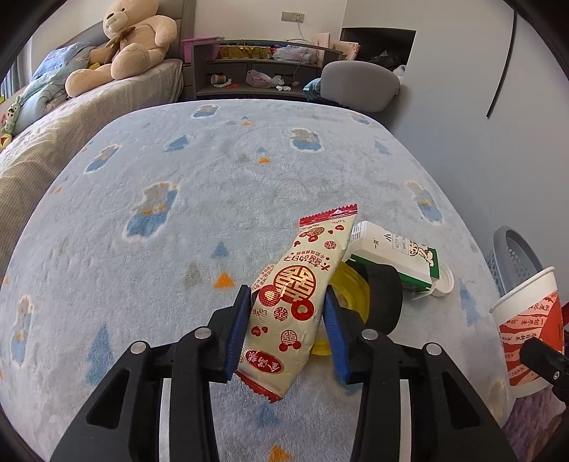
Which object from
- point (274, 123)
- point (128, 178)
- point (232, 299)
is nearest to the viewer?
point (232, 299)

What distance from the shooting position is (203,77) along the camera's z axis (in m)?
0.974

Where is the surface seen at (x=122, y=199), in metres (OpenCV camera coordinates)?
(-0.188, -0.050, 0.198)

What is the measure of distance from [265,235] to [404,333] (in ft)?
0.477

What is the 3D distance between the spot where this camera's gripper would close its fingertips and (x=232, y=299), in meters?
0.044

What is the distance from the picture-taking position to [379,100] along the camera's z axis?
0.747 metres

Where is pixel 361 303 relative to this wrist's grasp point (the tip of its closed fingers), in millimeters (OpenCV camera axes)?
(55, 9, 18)

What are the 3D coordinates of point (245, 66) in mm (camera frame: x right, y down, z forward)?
(-258, -1139, 1062)

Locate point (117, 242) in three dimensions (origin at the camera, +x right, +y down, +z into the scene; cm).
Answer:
(-16.1, -0.1, 16.4)

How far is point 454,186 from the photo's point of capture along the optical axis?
0.545 m

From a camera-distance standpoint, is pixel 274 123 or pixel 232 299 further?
pixel 274 123

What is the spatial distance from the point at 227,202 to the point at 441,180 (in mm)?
738

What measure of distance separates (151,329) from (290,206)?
16.8 centimetres

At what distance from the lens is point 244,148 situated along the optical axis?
281 mm

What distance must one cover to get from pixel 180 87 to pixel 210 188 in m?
1.368

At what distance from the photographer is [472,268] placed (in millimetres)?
199

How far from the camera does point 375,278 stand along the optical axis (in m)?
0.113

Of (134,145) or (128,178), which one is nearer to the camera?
(128,178)

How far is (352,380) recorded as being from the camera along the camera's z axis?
0.204 ft

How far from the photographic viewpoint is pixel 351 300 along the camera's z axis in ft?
0.505

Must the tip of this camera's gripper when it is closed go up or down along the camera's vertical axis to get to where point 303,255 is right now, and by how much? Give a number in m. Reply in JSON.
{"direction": "up", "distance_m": 0.028}

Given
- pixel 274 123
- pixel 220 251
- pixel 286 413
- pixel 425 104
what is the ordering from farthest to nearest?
pixel 425 104, pixel 274 123, pixel 220 251, pixel 286 413

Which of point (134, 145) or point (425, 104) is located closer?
point (134, 145)

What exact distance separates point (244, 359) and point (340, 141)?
344 millimetres

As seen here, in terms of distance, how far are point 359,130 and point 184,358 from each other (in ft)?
1.511

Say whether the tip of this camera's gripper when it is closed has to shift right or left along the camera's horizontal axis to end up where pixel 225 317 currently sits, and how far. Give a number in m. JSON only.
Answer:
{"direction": "left", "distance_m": 0.026}

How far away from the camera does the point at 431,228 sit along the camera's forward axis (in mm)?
231
